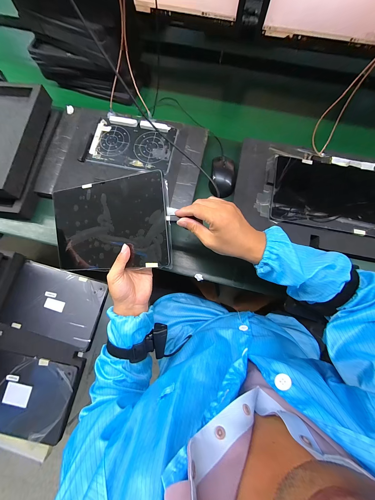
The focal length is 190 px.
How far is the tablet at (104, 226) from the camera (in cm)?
36.2
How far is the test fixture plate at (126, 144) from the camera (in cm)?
47.9
